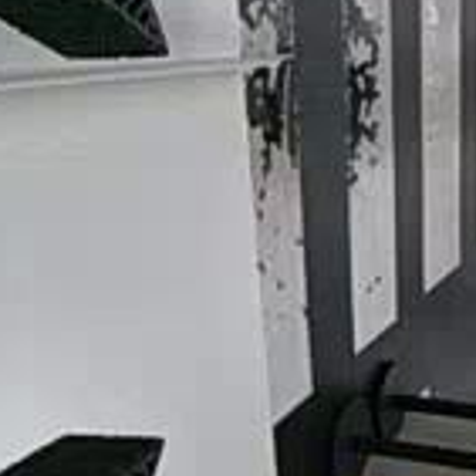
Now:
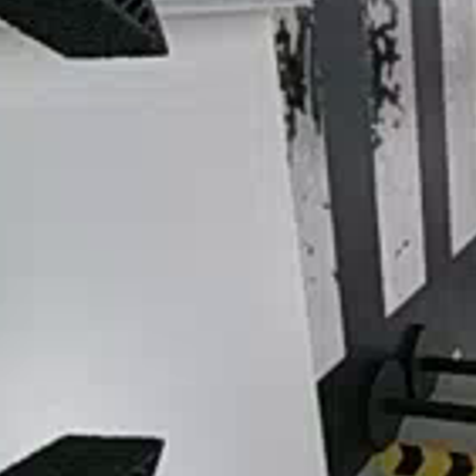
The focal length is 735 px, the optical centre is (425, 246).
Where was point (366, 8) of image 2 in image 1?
[347, 46]
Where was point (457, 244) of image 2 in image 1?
[429, 282]
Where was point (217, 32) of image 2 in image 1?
[190, 90]
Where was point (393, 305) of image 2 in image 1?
[362, 342]
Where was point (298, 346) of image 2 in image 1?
[256, 402]
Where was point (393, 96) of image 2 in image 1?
[370, 133]
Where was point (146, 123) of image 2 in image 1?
[108, 182]
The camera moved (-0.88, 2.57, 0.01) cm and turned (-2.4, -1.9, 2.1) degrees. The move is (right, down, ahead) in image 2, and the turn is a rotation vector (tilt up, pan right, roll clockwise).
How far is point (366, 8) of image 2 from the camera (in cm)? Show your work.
In image 1: (347, 46)
Lens distortion: small
With the camera's turn undone = (347, 46) rotated by (2.4, 1.9, -2.1) degrees = (363, 16)
Disparity in y = 16 − 8 = 8 px, too small to triangulate
Depth by eye ≈ 239.5 cm
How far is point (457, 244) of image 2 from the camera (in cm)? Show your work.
In image 1: (429, 282)
Lens distortion: small
With the camera's turn undone = (429, 282) rotated by (2.4, 1.9, -2.1) degrees = (454, 251)
Disparity in y = 251 − 244 = 7 px, too small to triangulate
Depth by eye ≈ 341.1 cm
